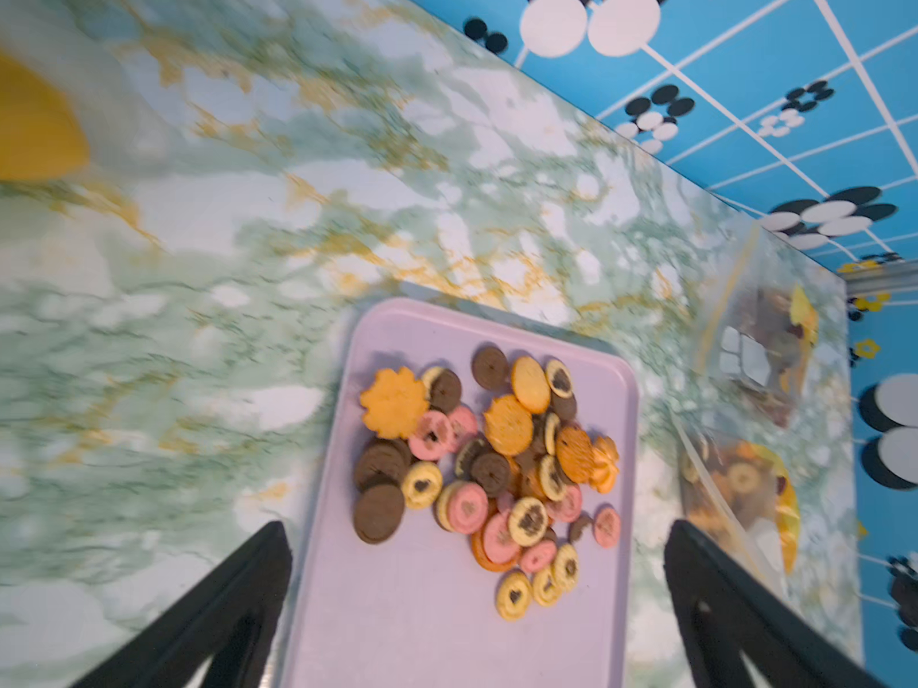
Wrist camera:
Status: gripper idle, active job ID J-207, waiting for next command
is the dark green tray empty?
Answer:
The tray is pale pink, not dark green, and it has a pile of small cookie-like pieces on it.
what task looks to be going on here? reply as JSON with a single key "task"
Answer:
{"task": "picking or sorting small cookie-like pieces on a tray"}
which way to nudge the arm for the cookies located at (496, 469), left or right
Answer:
For alignment with the cookies located at (496, 469), the direction of travel is right.
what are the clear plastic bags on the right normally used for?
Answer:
They're normally used to hold and store small items such as snacks.
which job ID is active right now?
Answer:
J-207
